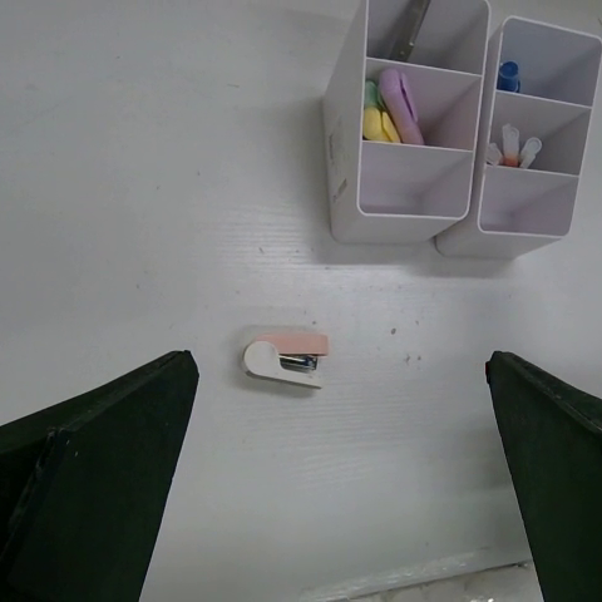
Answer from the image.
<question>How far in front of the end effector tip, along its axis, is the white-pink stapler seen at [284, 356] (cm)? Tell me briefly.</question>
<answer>About 12.3 centimetres.</answer>
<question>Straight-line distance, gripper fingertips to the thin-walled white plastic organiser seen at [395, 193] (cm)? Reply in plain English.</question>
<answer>Around 31.0 centimetres to the thin-walled white plastic organiser seen at [395, 193].</answer>
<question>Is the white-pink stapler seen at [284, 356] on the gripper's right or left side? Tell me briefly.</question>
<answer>Confirmed: left.</answer>
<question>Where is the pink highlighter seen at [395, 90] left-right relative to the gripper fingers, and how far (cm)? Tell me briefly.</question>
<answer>3.1 centimetres to the right, approximately.</answer>
